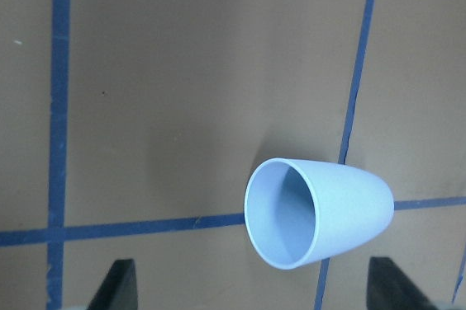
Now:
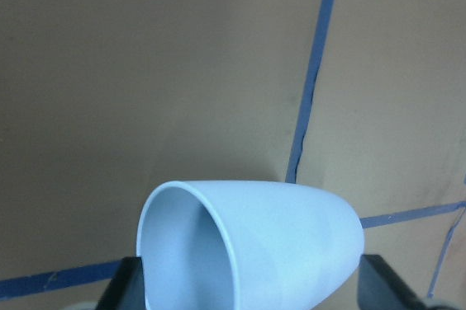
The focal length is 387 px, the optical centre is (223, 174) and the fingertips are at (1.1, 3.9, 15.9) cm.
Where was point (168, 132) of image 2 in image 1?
[264, 132]
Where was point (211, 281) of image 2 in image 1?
[292, 219]
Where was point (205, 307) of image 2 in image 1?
[287, 234]
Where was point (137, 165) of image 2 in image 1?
[246, 152]
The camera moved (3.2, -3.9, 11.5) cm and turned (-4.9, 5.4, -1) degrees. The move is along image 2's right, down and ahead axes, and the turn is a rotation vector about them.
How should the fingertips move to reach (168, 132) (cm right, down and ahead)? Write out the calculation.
Match in image 1: (264, 132)
Lens distortion: small
Corrected for the turn = (264, 132) rotated by (4.9, -5.4, 1) degrees = (229, 99)
Disparity in x = 229 - 168 = 61 px
Pixels from centre = 229 - 223 = 6 px
Depth = (focal length × move right - pixels from centre × move ahead) / disparity = (387 × 3.2 - 6 × 11.5) / 61 = (1238.4 - 69) / 61 = 1169.4 / 61 = 19.2 cm
Right of the camera = (x - centre x) × depth / focal length = (168 - 223) × 19.2 / 387 = -2.7 cm
Down from the camera = (y - centre y) × depth / focal length = (132 - 174) × 19.2 / 387 = -2.1 cm
From the fingertips = (right, down, depth) - fingertips = (-2.7, -2.1, 19.2) - (1.1, 3.9, 15.9) = (-3.8, -6.0, 3.3) cm
Between the fingers? no
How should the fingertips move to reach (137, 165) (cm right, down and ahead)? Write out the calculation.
Match in image 1: (246, 152)
Lens distortion: small
Corrected for the turn = (246, 152) rotated by (4.9, -5.4, 1) degrees = (210, 119)
Disparity in x = 210 - 137 = 73 px
Pixels from centre = 210 - 223 = -13 px
Depth = (focal length × move right - pixels from centre × move ahead) / disparity = (387 × 3.2 - (-13) × 11.5) / 73 = (1238.4 - (-149.5)) / 73 = 1387.9 / 73 = 19.0 cm
Right of the camera = (x - centre x) × depth / focal length = (137 - 223) × 19.0 / 387 = -4.2 cm
Down from the camera = (y - centre y) × depth / focal length = (165 - 174) × 19.0 / 387 = -0.4 cm
From the fingertips = (right, down, depth) - fingertips = (-4.2, -0.4, 19.0) - (1.1, 3.9, 15.9) = (-5.3, -4.3, 3.1) cm
Between the fingers? no
